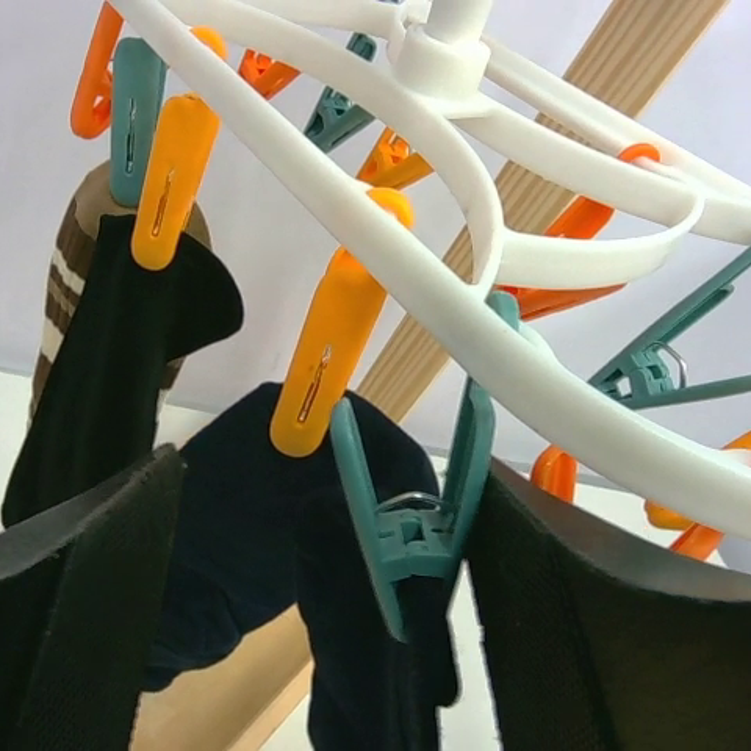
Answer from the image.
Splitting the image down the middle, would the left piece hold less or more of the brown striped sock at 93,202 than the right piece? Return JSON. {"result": "more"}
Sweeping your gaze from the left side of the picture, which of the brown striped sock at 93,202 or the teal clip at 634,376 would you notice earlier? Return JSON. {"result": "the brown striped sock"}
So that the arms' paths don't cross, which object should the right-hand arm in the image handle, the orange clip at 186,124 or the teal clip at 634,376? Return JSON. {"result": "the teal clip"}
